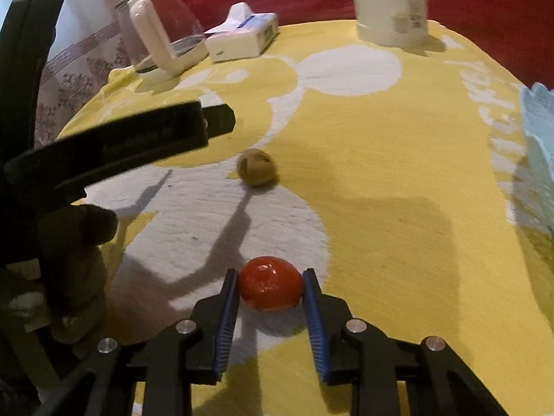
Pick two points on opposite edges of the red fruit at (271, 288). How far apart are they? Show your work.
Real size ≈ 2.5 cm
Endpoints: (271, 255), (271, 311)
Size in pixels = 311 − 255 = 56 px
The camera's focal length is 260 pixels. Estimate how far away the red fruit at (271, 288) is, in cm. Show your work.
Depth = focal length × real size / size in pixels = 260 × 2.5 / 56 = 11.6 cm
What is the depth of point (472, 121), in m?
0.183
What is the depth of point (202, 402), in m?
0.105
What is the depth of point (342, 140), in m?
0.205
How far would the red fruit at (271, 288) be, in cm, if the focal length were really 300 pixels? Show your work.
Depth = focal length × real size / size in pixels = 300 × 2.5 / 56 = 13.4 cm
